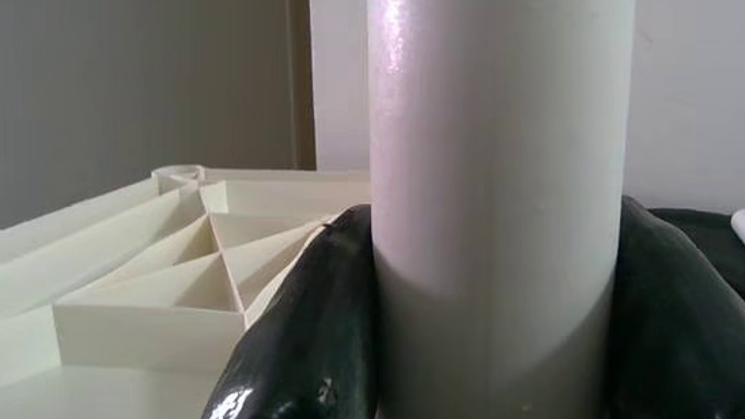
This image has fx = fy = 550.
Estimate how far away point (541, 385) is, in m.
0.07
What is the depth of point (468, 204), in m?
0.07
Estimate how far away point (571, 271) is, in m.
0.07
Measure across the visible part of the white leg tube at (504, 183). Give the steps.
Real size ≈ 3.2 cm
Edge pixels: (373, 183), (620, 183)
Apparent size = 620 - 373 = 247 px
